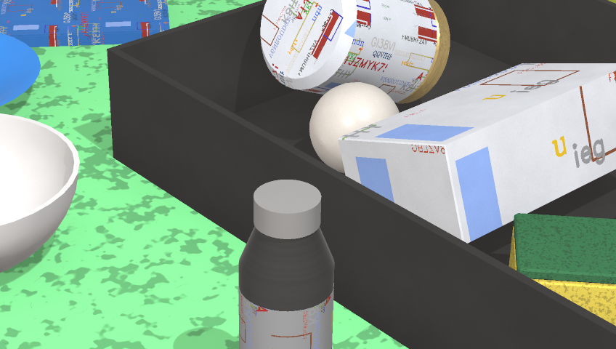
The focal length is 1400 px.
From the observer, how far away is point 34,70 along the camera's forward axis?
0.948 m

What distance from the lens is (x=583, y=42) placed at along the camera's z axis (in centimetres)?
95.2

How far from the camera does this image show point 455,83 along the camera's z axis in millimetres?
983

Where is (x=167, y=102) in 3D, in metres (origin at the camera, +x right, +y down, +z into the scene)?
(-0.082, -0.042, 0.817)

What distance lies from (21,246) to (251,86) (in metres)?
0.253

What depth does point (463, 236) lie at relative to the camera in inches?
29.23

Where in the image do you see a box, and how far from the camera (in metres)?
(492, 146), 0.752 metres

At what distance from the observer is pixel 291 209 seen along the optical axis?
610 mm

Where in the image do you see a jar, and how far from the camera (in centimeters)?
(356, 44), 84.4 centimeters

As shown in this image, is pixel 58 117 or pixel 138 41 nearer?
pixel 138 41

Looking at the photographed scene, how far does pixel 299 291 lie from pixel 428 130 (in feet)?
0.591

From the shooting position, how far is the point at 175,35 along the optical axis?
87.6 cm

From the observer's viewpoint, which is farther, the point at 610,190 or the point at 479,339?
the point at 610,190

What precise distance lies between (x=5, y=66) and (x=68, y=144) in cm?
20.8

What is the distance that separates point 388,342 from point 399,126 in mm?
135

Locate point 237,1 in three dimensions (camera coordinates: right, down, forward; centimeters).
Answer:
(-5.6, -13.8, 111.5)

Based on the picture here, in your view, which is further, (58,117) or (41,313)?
(58,117)

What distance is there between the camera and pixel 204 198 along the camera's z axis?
0.820 meters

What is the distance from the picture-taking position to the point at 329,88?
86.6 cm
